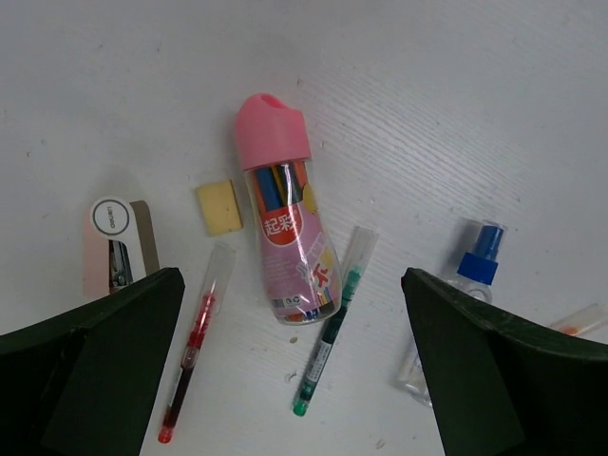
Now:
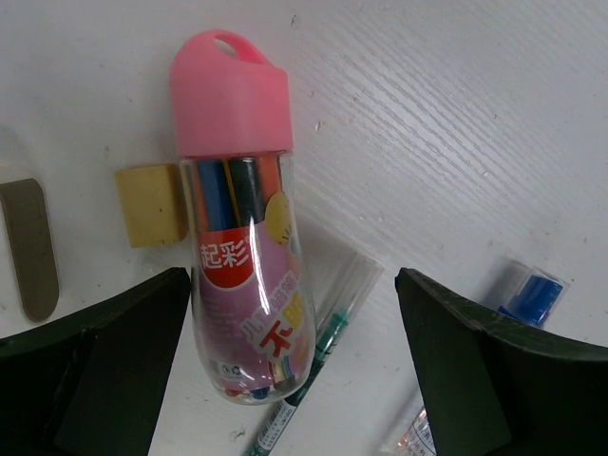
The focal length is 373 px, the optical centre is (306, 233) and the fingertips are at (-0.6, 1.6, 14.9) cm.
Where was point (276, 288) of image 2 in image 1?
[314, 242]
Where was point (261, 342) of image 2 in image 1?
[310, 277]
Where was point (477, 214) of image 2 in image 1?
[438, 190]
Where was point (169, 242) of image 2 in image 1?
[234, 230]
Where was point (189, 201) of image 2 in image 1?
[251, 196]
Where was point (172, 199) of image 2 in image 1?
[234, 202]
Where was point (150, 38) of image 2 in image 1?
[213, 104]
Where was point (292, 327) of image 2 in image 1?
[327, 268]
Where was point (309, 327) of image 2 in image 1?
[335, 270]
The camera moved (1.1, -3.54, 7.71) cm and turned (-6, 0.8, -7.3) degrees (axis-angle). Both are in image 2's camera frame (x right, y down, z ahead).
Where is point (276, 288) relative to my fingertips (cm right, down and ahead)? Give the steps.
Match in image 1: (314, 242)
Lens distortion: small
Corrected for the turn = (314, 242) rotated by (6, -0.8, 7.3) degrees = (310, 204)
Shift in y = 204 - 288 = -84 px
Pixels from centre = 204 - 233 = -29 px
Depth = (focal length * move down - pixels from centre * move ahead) / shift = (373 * (-3.54) - (-29) * 7.71) / (-84) = (-1320.42 - (-223.59)) / (-84) = -1096.83 / (-84) = 13.1 cm
Right of the camera = (x - centre x) * depth / focal length = (276 - 306) * 13.1 / 373 = -1.1 cm
Down from the camera = (y - centre y) * depth / focal length = (288 - 233) * 13.1 / 373 = 1.9 cm
From the fingertips = (right, down, depth) - fingertips = (-1.1, 1.9, 13.1) - (-0.6, 1.6, 14.9) = (-0.5, 0.3, -1.8) cm
Between the fingers? maybe
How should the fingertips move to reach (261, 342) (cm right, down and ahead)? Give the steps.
Match in image 1: (310, 277)
Lens distortion: small
Corrected for the turn = (310, 277) rotated by (6, -0.8, 7.3) degrees = (302, 238)
Shift in y = 238 - 342 = -104 px
Pixels from centre = 238 - 233 = 5 px
Depth = (focal length * move down - pixels from centre * move ahead) / shift = (373 * (-3.54) - 5 * 7.71) / (-104) = (-1320.42 - 38.55) / (-104) = -1358.97 / (-104) = 13.1 cm
Right of the camera = (x - centre x) * depth / focal length = (261 - 306) * 13.1 / 373 = -1.6 cm
Down from the camera = (y - centre y) * depth / focal length = (342 - 233) * 13.1 / 373 = 3.8 cm
From the fingertips = (right, down, depth) - fingertips = (-1.6, 3.8, 13.1) - (-0.6, 1.6, 14.9) = (-1.0, 2.2, -1.8) cm
Between the fingers? maybe
